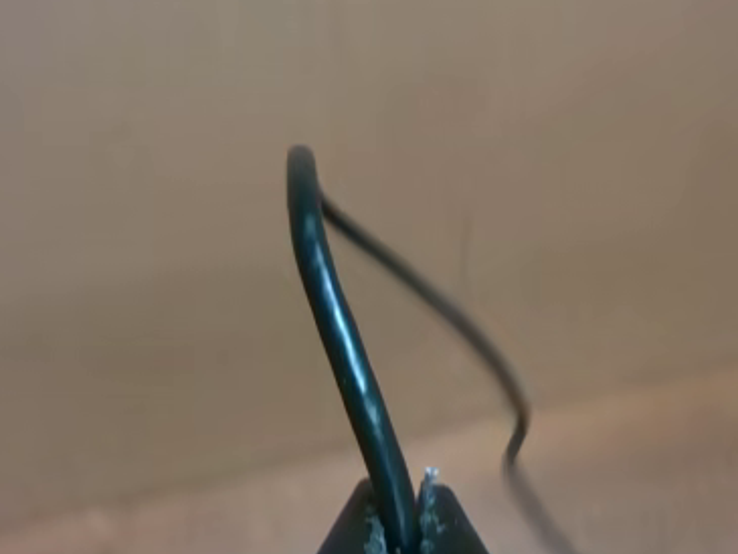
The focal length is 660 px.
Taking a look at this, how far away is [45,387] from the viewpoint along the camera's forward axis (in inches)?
23.18

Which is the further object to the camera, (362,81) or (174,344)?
(174,344)

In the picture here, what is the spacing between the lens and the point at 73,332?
559mm

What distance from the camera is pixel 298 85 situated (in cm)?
47.3

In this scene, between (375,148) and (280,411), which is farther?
(280,411)

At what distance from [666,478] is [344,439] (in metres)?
0.361

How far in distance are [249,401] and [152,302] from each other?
0.163 meters

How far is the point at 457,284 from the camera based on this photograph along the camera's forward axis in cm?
64.7

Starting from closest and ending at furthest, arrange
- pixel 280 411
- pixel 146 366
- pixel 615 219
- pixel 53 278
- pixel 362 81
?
pixel 362 81
pixel 53 278
pixel 146 366
pixel 615 219
pixel 280 411

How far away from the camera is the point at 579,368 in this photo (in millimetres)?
803

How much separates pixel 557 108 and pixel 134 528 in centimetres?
56.4

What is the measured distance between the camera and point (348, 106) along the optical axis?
1.618 ft

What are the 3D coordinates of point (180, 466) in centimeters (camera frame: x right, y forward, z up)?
(-19.7, 70.6, -20.0)

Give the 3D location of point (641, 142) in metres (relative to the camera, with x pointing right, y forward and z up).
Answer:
(0.253, 0.591, 0.124)

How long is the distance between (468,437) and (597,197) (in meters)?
0.307

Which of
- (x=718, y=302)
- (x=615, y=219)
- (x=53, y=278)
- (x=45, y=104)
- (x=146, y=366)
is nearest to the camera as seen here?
(x=45, y=104)

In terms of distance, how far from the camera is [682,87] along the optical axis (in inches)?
22.16

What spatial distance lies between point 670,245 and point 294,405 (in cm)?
44.0

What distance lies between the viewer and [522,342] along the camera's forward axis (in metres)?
0.734

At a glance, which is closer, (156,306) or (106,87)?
(106,87)

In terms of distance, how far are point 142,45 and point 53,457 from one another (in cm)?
42.0

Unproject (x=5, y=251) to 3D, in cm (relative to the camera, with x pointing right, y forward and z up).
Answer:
(-26.4, 49.6, 1.8)

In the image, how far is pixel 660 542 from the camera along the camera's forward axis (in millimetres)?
653
